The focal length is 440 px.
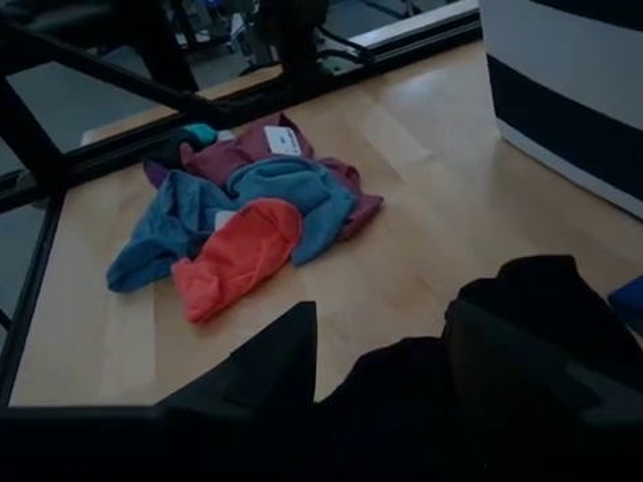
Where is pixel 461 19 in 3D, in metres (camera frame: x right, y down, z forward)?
(0.219, -0.347, 0.668)

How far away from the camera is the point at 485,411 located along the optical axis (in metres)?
0.08

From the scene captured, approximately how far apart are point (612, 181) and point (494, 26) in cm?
15.9

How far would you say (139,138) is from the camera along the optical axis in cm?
63.5

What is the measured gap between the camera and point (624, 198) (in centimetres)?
32.2

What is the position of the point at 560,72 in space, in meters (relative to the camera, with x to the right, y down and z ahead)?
(0.176, -0.124, 0.311)

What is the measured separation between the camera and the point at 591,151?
1.073 ft

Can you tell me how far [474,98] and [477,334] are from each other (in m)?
0.51

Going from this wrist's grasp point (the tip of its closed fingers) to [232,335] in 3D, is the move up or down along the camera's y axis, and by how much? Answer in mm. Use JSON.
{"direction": "down", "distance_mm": 55}

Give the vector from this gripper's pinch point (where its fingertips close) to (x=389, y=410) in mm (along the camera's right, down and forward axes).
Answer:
(24, 80, 143)

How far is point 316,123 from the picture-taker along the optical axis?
0.57 meters

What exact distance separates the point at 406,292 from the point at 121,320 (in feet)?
0.82

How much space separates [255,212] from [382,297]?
0.13 meters

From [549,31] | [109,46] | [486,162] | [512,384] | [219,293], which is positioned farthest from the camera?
[109,46]

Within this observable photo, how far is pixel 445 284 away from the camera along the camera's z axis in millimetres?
329

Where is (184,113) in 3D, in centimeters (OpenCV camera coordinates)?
(-18.6, -17.4, 60.0)

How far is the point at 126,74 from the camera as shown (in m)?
0.54

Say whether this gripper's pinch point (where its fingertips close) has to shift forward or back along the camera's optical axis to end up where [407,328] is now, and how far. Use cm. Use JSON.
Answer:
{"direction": "forward", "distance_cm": 20.1}

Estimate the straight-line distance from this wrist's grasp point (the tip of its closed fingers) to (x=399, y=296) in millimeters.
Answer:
230

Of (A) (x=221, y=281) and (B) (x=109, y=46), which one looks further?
(B) (x=109, y=46)

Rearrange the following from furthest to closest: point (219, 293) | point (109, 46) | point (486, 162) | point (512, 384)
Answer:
point (109, 46)
point (486, 162)
point (219, 293)
point (512, 384)

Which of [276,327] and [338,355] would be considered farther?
[338,355]

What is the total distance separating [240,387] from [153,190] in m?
0.53

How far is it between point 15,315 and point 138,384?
0.626 feet

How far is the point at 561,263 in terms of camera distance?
10.89 inches

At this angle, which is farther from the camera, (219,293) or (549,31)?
(219,293)

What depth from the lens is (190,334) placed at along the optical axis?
35.7 cm
